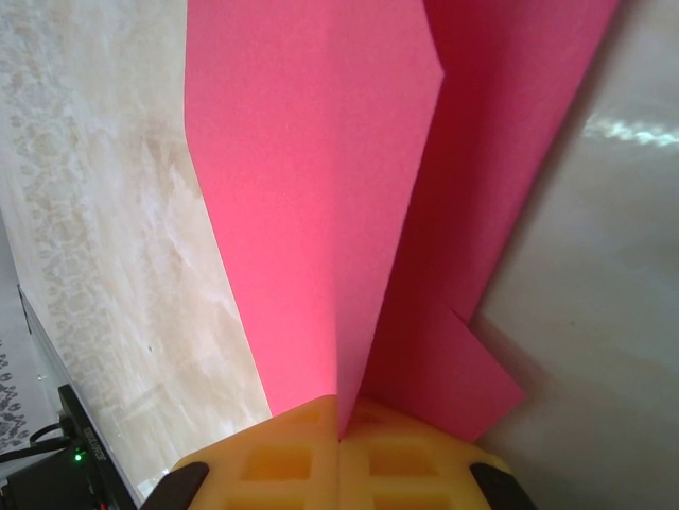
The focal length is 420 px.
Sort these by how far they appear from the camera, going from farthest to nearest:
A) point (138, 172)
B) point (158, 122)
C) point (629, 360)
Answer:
point (138, 172), point (158, 122), point (629, 360)

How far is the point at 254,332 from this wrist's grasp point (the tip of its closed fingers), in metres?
0.04

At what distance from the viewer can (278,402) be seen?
0.11 m

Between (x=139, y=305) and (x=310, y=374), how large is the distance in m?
0.13

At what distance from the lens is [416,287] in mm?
69

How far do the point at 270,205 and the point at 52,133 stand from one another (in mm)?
200

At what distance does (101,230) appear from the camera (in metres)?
0.20

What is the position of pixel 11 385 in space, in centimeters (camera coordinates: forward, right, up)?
(59.4, -47.3, -18.0)

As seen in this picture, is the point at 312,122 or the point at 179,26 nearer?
the point at 312,122

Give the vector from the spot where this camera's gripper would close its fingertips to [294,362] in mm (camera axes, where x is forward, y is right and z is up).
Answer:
(10, -12, 10)

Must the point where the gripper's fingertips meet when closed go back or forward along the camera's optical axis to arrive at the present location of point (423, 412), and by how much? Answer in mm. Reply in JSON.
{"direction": "back", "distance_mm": 19}

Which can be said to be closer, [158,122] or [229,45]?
[229,45]

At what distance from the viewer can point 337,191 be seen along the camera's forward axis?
78 millimetres

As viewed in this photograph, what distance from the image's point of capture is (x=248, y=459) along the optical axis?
6.7 centimetres

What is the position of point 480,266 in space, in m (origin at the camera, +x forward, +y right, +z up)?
(0.061, 0.020, -0.001)

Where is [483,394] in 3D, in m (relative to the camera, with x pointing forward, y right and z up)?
(0.066, 0.023, -0.021)

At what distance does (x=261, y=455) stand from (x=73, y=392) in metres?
0.44

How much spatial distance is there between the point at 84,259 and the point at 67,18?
13.4 cm

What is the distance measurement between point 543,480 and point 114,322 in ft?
0.76

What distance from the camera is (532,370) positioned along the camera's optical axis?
0.197ft

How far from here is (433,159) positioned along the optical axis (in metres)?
0.06

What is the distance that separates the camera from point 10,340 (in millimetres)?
573

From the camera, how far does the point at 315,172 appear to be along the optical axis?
81 mm

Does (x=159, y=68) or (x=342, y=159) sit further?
(x=159, y=68)

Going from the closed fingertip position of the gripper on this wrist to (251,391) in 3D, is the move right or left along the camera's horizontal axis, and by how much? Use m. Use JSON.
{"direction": "left", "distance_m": 0.028}

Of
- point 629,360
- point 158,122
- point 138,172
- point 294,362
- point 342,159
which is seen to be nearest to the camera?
point 629,360

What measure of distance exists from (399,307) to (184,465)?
0.04 m
